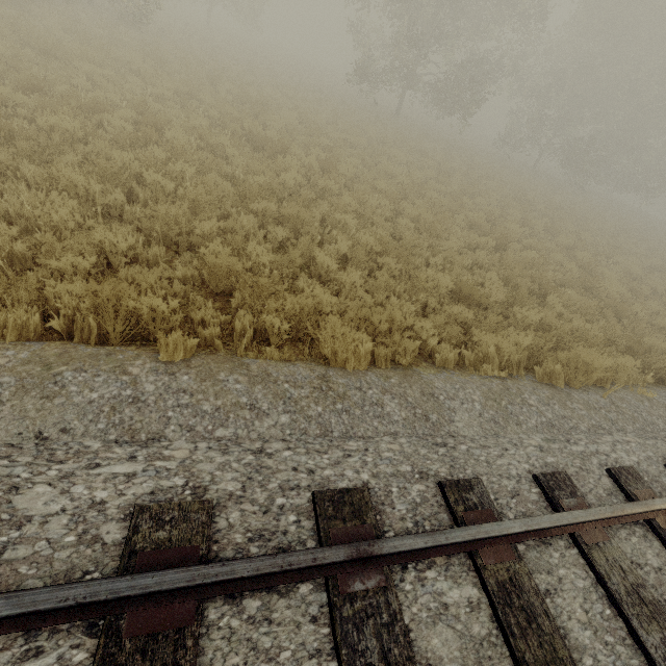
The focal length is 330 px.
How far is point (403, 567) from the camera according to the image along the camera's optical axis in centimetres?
247

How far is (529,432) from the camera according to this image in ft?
14.0

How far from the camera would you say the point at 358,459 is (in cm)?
304

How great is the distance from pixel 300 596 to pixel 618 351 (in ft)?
28.9

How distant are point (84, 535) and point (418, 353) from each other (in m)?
4.73

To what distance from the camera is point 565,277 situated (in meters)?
10.4

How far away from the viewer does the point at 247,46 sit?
3353cm

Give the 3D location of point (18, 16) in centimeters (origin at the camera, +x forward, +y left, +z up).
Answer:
(1095, 1035, 1042)

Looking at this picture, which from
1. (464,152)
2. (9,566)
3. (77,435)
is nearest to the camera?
(9,566)

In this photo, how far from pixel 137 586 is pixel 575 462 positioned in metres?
4.43

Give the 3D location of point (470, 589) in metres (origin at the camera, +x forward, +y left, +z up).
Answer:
(2.51, -1.04, -1.93)

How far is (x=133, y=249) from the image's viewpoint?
5.00 m

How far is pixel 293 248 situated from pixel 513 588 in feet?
18.3

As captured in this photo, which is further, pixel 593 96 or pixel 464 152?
pixel 593 96

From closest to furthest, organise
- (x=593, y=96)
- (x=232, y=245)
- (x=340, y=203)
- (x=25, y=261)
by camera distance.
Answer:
(x=25, y=261)
(x=232, y=245)
(x=340, y=203)
(x=593, y=96)

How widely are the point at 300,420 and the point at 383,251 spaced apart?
5116mm

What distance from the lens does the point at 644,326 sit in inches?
339

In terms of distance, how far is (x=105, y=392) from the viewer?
2863mm

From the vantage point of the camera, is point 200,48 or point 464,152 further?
point 464,152

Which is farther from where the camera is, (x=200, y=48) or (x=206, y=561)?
(x=200, y=48)

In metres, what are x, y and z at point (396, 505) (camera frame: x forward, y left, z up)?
(2.80, -0.54, -1.45)

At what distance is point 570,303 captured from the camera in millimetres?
8344
